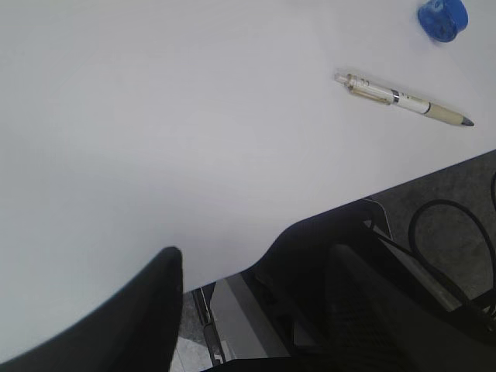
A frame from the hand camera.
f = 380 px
Q: Could you work out how far sideways the hand needs to shift to line up with the blue sharpener at (442, 16)? Round it. Tell me briefly.
A: 17 centimetres to the right or so.
Q: gripper to the white pen at (403, 99): go left or go right? Tell me briefly.
A: Right, no doubt.
Q: How far forward along the approach axis does the blue sharpener at (442, 16) sit relative to the gripper's fingertips? Round it. Tell me briefly.
A: 27 centimetres.
Q: Report the white pen at (403, 99)'s offset above or below the gripper's aim line in the tool frame. Round it. Answer in a sentence.
A: Offset is 1 centimetre up.
Q: Would the jaws have to travel up or down in the wrist-cam image to be aimed directly at the blue sharpener at (442, 16)? Answer in a sentence.
A: Go up.
